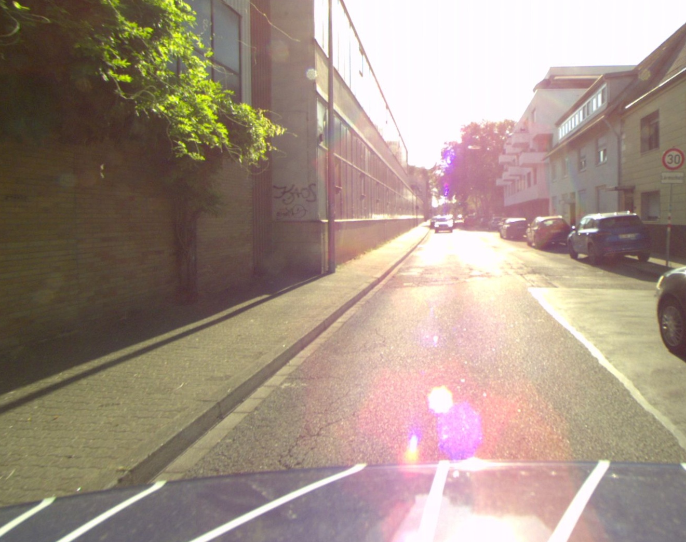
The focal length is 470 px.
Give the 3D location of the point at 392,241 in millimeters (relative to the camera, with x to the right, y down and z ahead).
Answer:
(3173, -1779, 28263)

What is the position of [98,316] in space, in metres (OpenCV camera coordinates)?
(-2.94, 0.54, 6.88)

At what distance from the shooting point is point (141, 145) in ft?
18.7

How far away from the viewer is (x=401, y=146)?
38.3 metres

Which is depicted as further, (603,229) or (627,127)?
(627,127)

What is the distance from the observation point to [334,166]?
12200 mm

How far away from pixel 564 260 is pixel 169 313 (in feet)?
34.0

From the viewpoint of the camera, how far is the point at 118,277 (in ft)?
23.5

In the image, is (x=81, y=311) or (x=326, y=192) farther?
(x=326, y=192)

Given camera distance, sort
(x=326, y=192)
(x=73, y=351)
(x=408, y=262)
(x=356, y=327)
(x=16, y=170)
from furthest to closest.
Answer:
1. (x=408, y=262)
2. (x=326, y=192)
3. (x=356, y=327)
4. (x=73, y=351)
5. (x=16, y=170)

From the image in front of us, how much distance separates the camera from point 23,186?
227 inches

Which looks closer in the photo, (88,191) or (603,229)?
(88,191)

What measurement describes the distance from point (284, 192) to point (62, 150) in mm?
6498

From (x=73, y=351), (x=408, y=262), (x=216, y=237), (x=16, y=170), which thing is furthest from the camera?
(x=408, y=262)

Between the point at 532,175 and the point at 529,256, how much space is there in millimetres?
32951

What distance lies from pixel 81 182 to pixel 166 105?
5.41ft

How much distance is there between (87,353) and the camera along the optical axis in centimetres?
624

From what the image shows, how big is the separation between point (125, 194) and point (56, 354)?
7.36ft

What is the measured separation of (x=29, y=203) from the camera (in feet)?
19.2

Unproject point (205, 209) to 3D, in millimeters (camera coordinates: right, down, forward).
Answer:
(-2061, -995, 8088)

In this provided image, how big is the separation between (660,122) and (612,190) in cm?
605

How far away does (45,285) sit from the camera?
20.1ft

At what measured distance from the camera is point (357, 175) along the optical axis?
1767cm
